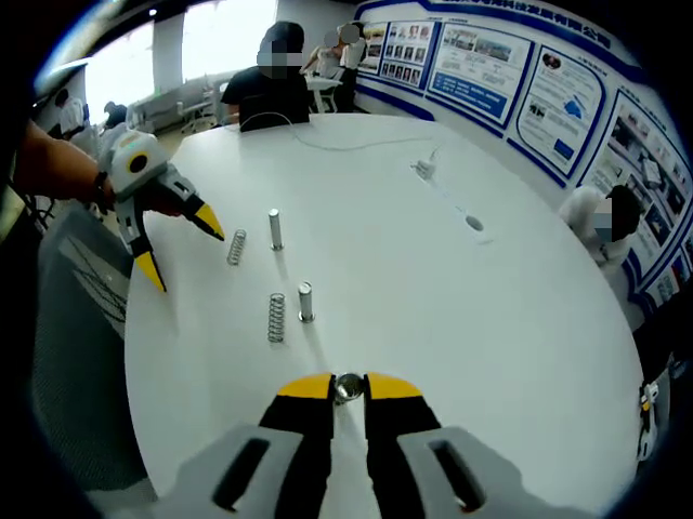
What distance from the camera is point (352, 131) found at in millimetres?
610

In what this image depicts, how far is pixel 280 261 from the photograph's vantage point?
0.910ft

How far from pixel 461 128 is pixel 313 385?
269.0cm

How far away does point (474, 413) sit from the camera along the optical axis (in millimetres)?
184

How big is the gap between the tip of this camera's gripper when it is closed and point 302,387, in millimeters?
50

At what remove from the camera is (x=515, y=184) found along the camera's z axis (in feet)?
2.04

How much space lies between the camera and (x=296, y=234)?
309 millimetres

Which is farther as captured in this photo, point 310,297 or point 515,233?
point 515,233

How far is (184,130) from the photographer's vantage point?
2520 millimetres

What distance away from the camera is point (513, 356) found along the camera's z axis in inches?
9.09

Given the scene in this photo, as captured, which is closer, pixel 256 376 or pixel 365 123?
pixel 256 376

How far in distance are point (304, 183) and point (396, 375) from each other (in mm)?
345

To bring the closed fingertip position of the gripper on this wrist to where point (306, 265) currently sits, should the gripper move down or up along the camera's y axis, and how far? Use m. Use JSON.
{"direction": "up", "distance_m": 0.064}

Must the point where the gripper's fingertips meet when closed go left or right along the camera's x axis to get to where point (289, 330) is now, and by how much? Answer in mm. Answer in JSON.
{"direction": "left", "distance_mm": 67}

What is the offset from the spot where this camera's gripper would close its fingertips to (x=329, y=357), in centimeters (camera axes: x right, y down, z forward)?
(-2.4, 2.8, 8.7)

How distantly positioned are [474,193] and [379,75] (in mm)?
3634

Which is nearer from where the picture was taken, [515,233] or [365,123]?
[515,233]

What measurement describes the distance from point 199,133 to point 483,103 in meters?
2.37

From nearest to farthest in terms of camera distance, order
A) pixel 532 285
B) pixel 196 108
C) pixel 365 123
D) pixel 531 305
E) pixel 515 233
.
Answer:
pixel 531 305 → pixel 532 285 → pixel 515 233 → pixel 365 123 → pixel 196 108

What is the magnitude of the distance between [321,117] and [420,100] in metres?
2.43

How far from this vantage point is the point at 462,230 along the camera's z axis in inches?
14.68

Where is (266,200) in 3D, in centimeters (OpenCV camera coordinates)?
(-13.8, -11.0, 35.0)

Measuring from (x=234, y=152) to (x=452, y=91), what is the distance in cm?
254.6

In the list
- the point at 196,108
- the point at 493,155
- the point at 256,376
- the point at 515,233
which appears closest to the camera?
the point at 256,376

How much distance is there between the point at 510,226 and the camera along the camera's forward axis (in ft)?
1.39

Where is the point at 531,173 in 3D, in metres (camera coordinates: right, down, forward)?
(1.588, -0.823, 1.409)

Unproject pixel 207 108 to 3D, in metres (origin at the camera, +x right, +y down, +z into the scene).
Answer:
(-2.464, -2.736, 2.635)
